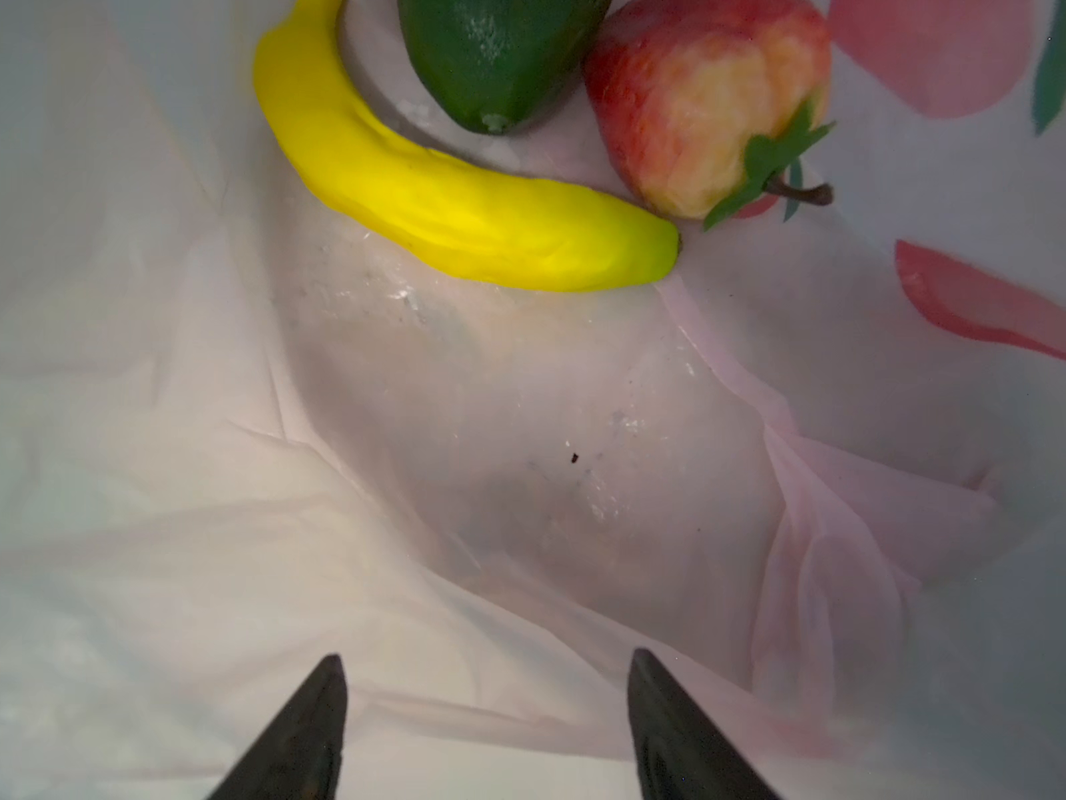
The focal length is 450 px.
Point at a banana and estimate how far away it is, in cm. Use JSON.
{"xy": [454, 208], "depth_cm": 15.1}
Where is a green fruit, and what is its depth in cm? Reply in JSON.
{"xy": [488, 56], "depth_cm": 13.5}
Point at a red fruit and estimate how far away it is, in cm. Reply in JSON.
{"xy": [709, 104], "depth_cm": 12.7}
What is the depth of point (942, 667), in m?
0.165
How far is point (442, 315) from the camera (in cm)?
16.8
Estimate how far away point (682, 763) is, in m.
0.068
